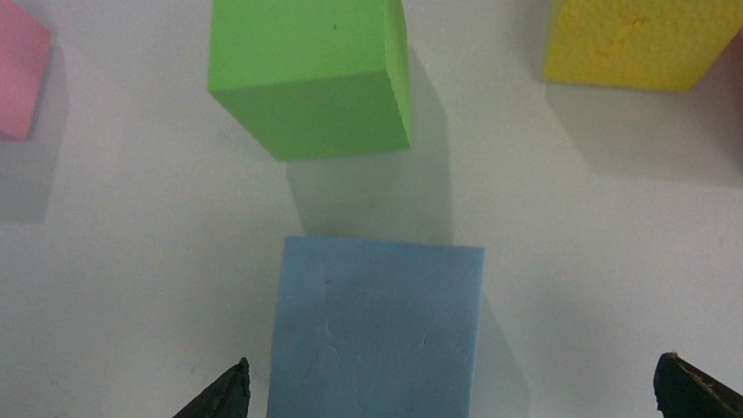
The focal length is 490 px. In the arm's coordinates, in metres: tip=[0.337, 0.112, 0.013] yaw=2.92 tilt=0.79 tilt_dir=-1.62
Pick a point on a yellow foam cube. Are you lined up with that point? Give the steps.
Yellow foam cube: at (648, 17)
Spot straight below the gripper: (439, 374)
Offset right in the image ≈ 0.071 m
Offset up in the image ≈ 0.118 m
Image right, in the arm's axes = (cos(yaw), sin(yaw)) = (cos(2.92), sin(2.92)) = (-0.976, 0.220)
Image up, in the arm's axes = (-sin(yaw), cos(yaw)) = (-0.220, -0.976)
Move = offset right × image right + offset up × image up = 0.071 × (-0.976, 0.220) + 0.118 × (-0.220, -0.976) = (-0.095, -0.100) m
Target = tip + move = (0.337, 0.112) + (-0.095, -0.100) = (0.242, 0.012) m
Distance to move = √((-0.095)² + (-0.100)²) = 0.138 m
Lined up (within 0.02 m)? 0.138 ≥ 0.02, so no
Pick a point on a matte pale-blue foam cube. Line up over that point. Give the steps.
Matte pale-blue foam cube: at (373, 347)
Spot straight below the gripper: (439, 374)
Offset right in the image ≈ -0.018 m
Offset up in the image ≈ 0.007 m
Image right, in the arm's axes = (cos(yaw), sin(yaw)) = (cos(2.92), sin(2.92)) = (-0.976, 0.220)
Image up, in the arm's axes = (-sin(yaw), cos(yaw)) = (-0.220, -0.976)
Move = offset right × image right + offset up × image up = -0.018 × (-0.976, 0.220) + 0.007 × (-0.220, -0.976) = (0.016, -0.011) m
Target = tip + move = (0.337, 0.112) + (0.016, -0.011) = (0.353, 0.101) m
Distance to move = √(0.016² + (-0.011)²) = 0.019 m
Lined up to begin with (within 0.02 m)? 0.019 < 0.02, so yes
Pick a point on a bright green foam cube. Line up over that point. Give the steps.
Bright green foam cube: at (312, 54)
Spot straight below the gripper: (439, 374)
Offset right in the image ≈ -0.040 m
Offset up in the image ≈ 0.101 m
Image right, in the arm's axes = (cos(yaw), sin(yaw)) = (cos(2.92), sin(2.92)) = (-0.976, 0.220)
Image up, in the arm's axes = (-sin(yaw), cos(yaw)) = (-0.220, -0.976)
Move = offset right × image right + offset up × image up = -0.040 × (-0.976, 0.220) + 0.101 × (-0.220, -0.976) = (0.017, -0.107) m
Target = tip + move = (0.337, 0.112) + (0.017, -0.107) = (0.354, 0.005) m
Distance to move = √(0.017² + (-0.107)²) = 0.108 m
Lined up to begin with (within 0.02 m)? 0.108 ≥ 0.02, so no
